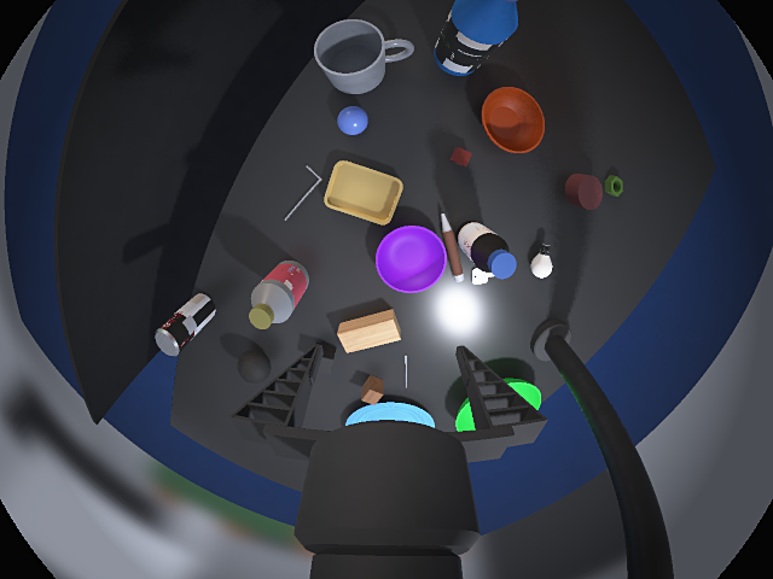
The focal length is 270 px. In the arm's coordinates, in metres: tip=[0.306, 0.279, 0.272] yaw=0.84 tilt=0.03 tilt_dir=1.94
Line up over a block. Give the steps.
Block: at (368, 331)
Going straight down, the gripper lands at: (388, 248)
Gap right in the picture: about -0.030 m
Gap up in the picture: about -0.125 m
Picture right, in the arm's axes = (cos(yaw), sin(yaw)) = (cos(0.84), sin(0.84)) = (0.667, 0.745)
Picture up, in the arm's axes = (-sin(yaw), cos(yaw)) = (-0.745, 0.667)
Move = gap right * picture right + gap up * picture up = -0.030 * (0.667, 0.745) + (-0.125) * (-0.745, 0.667) = (0.073, -0.106) m
New position = tip + move = (0.306, 0.279) + (0.073, -0.106) = (0.379, 0.173) m
Distance to move = sqrt(0.073^2 + (-0.106)^2) = 0.129 m
Lined up before moving (within 0.02 m)? 0.129 >= 0.02, so no
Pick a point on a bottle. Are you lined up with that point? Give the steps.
Bottle: at (486, 249)
Going straight down, the gripper lands at: (388, 248)
Gap right in the picture: about 0.110 m
Gap up in the picture: about 0.032 m
Picture right, in the arm's axes = (cos(yaw), sin(yaw)) = (cos(0.84), sin(0.84)) = (0.667, 0.745)
Picture up, in the arm's axes = (-sin(yaw), cos(yaw)) = (-0.745, 0.667)
Move = gap right * picture right + gap up * picture up = 0.110 * (0.667, 0.745) + 0.032 * (-0.745, 0.667) = (0.050, 0.103) m
New position = tip + move = (0.306, 0.279) + (0.050, 0.103) = (0.356, 0.382) m
Distance to move = sqrt(0.050^2 + 0.103^2) = 0.114 m
Lined up (within 0.02 m)? 0.114 >= 0.02, so no
